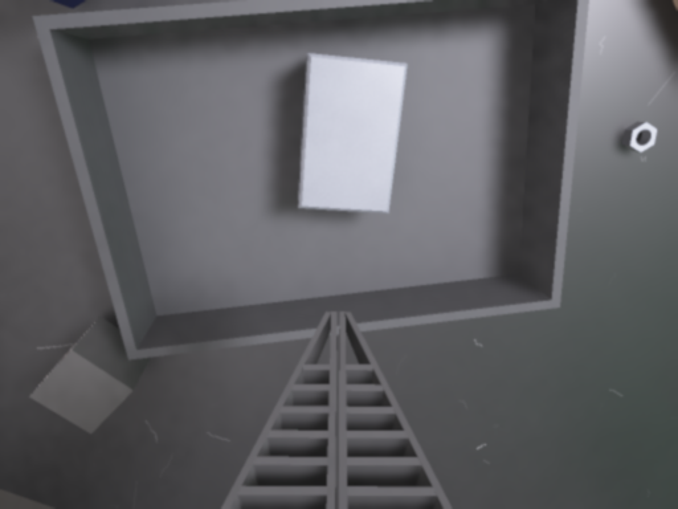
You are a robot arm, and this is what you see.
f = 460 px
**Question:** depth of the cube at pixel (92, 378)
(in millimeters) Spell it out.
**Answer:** two hundred eighteen millimetres

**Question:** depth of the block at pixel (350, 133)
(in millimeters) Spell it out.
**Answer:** one hundred ninety-three millimetres

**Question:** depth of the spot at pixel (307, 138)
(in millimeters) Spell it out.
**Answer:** one hundred ninety-two millimetres

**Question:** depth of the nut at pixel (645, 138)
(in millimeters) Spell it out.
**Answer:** two hundred thirty-seven millimetres

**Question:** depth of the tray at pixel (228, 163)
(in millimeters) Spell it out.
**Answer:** two hundred twenty-one millimetres

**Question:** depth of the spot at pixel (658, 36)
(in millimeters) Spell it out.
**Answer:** two hundred twenty-three millimetres

